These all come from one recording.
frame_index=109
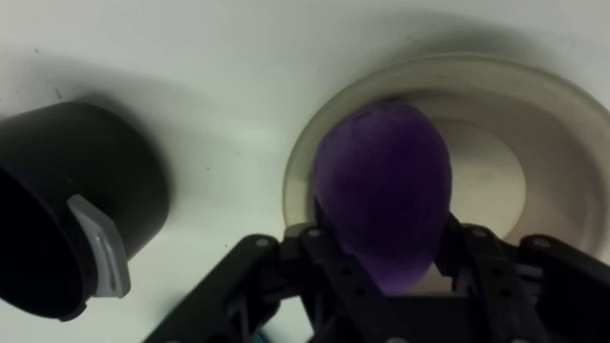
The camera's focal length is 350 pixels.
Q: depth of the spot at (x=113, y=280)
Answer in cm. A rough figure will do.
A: roughly 18 centimeters
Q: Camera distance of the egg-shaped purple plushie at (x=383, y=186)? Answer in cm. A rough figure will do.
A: roughly 13 centimeters
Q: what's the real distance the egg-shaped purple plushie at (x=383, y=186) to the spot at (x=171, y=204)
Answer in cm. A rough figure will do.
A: roughly 18 centimeters
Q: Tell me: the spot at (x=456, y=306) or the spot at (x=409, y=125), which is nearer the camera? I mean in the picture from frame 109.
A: the spot at (x=456, y=306)
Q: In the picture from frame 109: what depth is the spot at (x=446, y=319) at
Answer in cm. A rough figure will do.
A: roughly 9 centimeters
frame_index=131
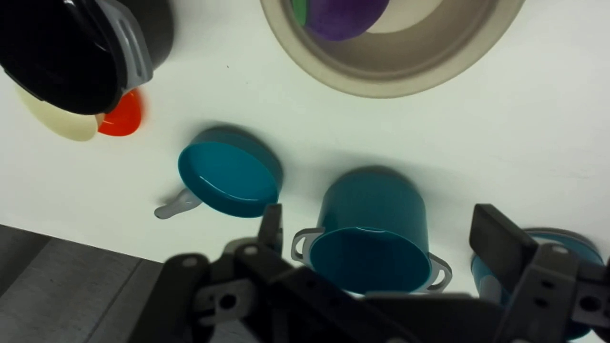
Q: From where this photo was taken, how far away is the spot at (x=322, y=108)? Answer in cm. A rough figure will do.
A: roughly 32 centimeters
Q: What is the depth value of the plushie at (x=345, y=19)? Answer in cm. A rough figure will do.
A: roughly 20 centimeters
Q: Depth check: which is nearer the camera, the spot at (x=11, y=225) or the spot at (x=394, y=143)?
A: the spot at (x=394, y=143)
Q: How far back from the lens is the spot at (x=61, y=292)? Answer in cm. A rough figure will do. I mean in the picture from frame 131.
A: roughly 86 centimeters
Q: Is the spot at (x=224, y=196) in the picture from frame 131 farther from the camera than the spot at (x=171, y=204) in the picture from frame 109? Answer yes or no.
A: yes
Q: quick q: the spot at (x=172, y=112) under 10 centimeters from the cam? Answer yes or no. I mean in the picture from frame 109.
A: no
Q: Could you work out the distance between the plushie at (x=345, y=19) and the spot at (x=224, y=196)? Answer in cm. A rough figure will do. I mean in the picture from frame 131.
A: roughly 29 centimeters
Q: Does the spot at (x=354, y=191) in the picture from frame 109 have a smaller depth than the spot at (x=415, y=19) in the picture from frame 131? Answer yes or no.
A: yes
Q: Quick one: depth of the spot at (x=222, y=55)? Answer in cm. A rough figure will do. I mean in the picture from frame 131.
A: roughly 30 centimeters
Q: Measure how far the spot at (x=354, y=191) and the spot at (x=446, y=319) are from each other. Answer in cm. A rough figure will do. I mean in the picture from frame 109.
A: roughly 6 centimeters
